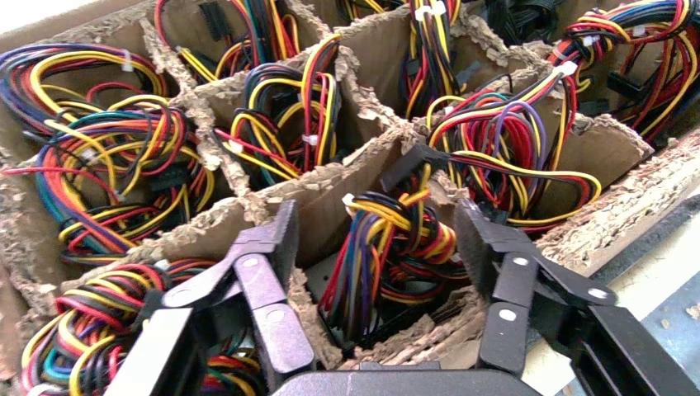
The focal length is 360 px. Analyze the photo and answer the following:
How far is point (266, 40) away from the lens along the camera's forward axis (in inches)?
11.11

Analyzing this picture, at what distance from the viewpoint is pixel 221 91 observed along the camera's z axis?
0.787 feet

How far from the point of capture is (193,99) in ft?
0.76

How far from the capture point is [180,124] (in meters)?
0.23

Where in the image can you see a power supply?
(313, 273)

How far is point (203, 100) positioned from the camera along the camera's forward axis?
0.23 metres

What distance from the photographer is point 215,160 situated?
0.22 m

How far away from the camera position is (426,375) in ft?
0.21
